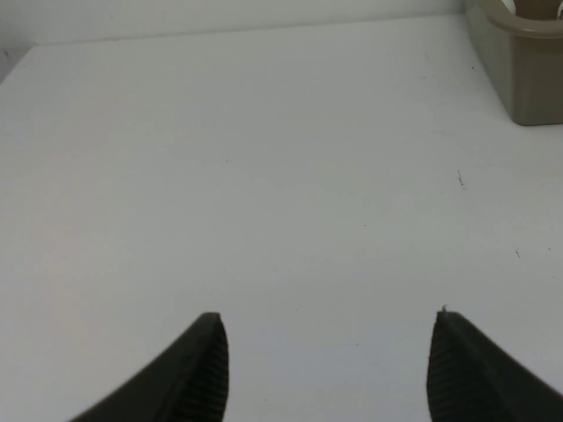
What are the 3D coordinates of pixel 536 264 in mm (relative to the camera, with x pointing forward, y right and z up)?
(288, 143, -30)

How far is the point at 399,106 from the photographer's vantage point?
1.389 feet

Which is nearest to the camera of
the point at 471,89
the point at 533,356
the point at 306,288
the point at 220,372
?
the point at 220,372

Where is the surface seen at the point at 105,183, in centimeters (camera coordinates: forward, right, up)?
(38.9, -12.5, 2.0)

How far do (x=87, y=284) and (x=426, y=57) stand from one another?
13.61 inches

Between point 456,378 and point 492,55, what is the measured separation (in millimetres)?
371

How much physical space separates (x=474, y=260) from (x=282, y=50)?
0.310 metres

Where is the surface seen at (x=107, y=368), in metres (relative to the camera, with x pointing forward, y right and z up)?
(0.271, -0.087, -0.079)

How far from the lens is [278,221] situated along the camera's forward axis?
0.340 m

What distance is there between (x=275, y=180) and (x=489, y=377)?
29.3cm

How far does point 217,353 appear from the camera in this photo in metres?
0.106

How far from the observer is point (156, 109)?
1.511ft

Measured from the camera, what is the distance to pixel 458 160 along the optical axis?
0.365 meters

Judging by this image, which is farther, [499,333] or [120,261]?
[120,261]

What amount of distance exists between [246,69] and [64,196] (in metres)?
0.206

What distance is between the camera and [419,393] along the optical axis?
0.243 meters

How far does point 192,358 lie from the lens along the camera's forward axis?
0.094 metres

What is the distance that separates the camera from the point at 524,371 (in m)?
0.087

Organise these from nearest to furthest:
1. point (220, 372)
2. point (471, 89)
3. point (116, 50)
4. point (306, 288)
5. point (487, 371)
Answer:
point (487, 371) → point (220, 372) → point (306, 288) → point (471, 89) → point (116, 50)

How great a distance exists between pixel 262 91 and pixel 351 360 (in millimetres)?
276

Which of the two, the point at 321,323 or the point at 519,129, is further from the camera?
the point at 519,129

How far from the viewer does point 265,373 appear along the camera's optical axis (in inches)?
10.24

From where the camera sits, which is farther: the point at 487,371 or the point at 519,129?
the point at 519,129
